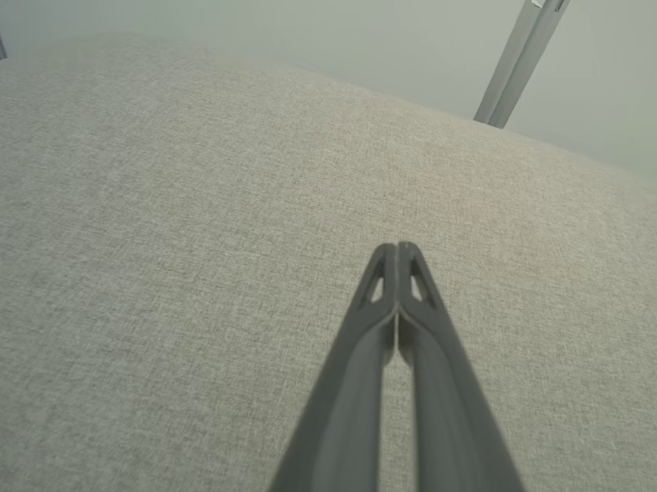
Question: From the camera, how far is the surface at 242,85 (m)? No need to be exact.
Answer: 0.34

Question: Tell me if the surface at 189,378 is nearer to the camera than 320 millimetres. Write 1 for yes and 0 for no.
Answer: 1

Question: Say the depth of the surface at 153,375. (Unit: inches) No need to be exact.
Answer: 6

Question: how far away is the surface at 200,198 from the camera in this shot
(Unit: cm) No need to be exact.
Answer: 23

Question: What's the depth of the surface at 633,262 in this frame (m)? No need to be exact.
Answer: 0.24

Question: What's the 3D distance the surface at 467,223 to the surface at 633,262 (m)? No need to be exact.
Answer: 0.13

